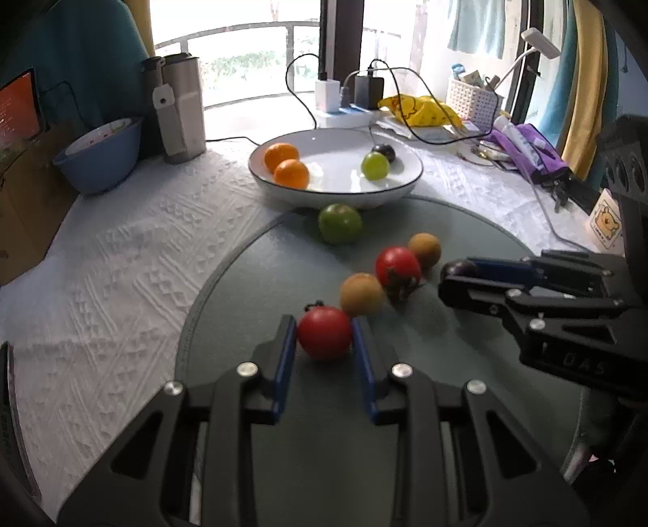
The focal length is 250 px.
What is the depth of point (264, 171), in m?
0.231
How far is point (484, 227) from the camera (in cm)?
21.0
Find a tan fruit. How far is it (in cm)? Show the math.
Location: (361, 294)
Edges: (339, 297), (383, 290)
Span in pixels = sqrt((383 - 339)^2 + (297 - 290)^2) = 45 px
Real span ≈ 2.5 cm
Depth = focal length * real span / span in pixels = 250 * 2.5 / 45 = 13.9 cm
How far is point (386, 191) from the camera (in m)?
0.181
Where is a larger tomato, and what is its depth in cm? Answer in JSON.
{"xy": [398, 266], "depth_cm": 13.9}
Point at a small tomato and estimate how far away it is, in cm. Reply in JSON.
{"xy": [325, 332], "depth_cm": 11.1}
